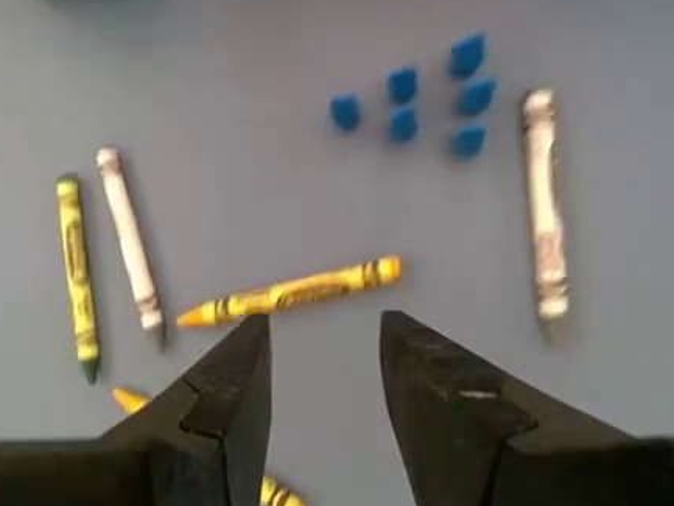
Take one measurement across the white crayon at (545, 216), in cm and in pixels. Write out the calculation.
Actual size ≈ 8.0 cm
Edge pixels: (536, 89), (554, 320)
Apparent size = √((554 − 536)² + (320 − 89)²) = 232 px
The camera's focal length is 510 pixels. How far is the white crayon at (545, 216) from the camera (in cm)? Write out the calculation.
Distance from the camera = focal length × actual size ÷ apparent size = 510 × 8.0 ÷ 232 = 17.6 cm
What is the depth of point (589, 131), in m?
0.176
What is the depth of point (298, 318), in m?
0.200
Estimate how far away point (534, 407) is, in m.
0.065
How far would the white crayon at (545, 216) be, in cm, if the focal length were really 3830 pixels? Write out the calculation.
Distance from the camera = focal length × actual size ÷ apparent size = 3830 × 8.0 ÷ 232 = 132.1 cm
